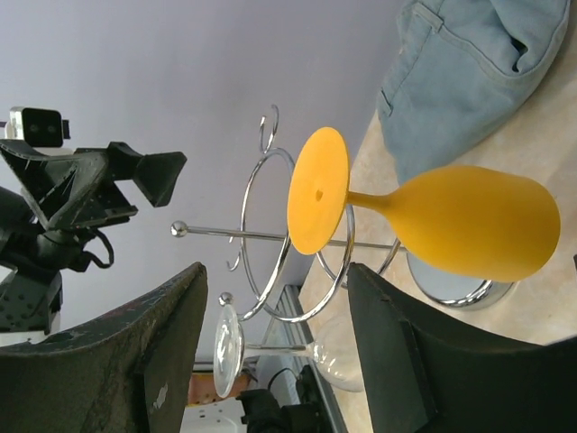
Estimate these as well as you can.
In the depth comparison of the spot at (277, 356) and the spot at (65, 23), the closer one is the spot at (65, 23).
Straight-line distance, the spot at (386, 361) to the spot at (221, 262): 0.70 m.
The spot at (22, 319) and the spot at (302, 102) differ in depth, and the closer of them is the spot at (22, 319).
